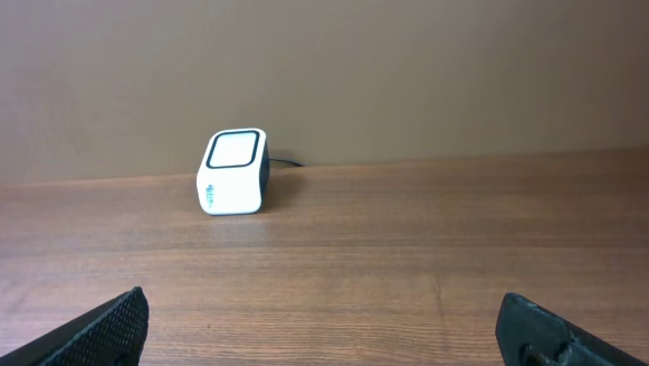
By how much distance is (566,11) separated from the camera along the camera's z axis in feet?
1.67

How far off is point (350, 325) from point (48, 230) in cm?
47.9

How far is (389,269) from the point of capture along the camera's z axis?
384 mm

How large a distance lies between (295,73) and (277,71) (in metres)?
0.03

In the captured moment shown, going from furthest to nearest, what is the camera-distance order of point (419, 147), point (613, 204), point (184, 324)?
point (419, 147) > point (613, 204) > point (184, 324)

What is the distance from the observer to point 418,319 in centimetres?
32.1

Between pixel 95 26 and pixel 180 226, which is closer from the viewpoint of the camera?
pixel 180 226

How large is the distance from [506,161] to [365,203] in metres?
0.26

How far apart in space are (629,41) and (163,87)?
719mm

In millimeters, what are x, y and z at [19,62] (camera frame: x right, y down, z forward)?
(-512, -203, 597)

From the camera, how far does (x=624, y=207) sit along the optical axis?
1.456ft

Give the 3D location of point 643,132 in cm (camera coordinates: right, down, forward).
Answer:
(51.5, -8.1, 57.8)

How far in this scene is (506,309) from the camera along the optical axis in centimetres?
9.2

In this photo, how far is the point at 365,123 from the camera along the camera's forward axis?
606 millimetres

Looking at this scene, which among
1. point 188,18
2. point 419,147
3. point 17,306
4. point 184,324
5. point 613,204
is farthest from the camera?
point 419,147

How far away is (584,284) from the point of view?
0.34m

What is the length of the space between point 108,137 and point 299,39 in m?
0.39

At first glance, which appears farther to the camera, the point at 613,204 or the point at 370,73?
the point at 370,73

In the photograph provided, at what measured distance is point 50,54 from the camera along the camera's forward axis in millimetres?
587

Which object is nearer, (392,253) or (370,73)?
(392,253)

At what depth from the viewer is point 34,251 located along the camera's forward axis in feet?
1.57

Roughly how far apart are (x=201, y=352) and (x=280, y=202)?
0.26 metres

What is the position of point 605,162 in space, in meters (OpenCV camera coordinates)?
(0.434, -0.031, 0.554)
